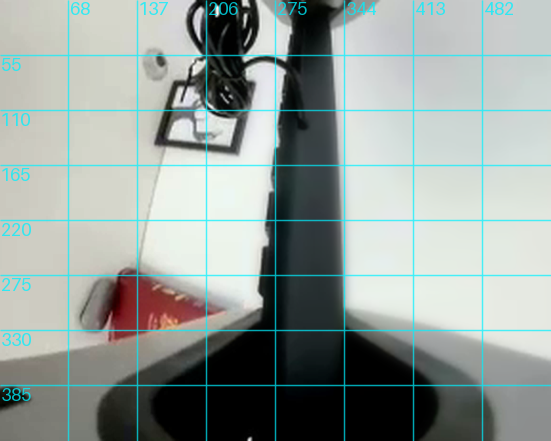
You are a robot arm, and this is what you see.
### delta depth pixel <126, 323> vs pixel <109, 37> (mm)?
Looks like 99 millimetres.

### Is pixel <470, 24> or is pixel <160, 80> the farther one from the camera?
Pixel <160, 80> lies farther out.

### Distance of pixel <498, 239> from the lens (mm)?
350 millimetres.

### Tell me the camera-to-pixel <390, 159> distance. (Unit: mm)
423 millimetres from the camera.

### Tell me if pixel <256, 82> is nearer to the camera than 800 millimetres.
yes

